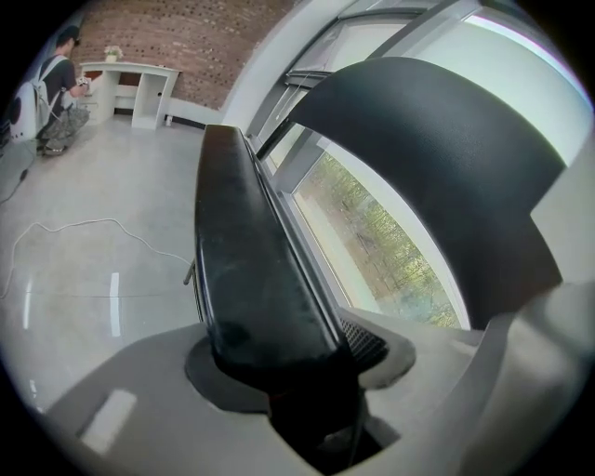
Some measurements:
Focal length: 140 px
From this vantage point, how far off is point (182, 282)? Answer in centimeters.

54.0

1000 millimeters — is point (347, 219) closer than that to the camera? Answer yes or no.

yes

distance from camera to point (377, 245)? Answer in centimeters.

47.0

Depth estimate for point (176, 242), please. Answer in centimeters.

61.6

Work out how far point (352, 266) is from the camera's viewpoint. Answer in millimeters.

541

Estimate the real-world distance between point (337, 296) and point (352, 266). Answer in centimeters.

13.6

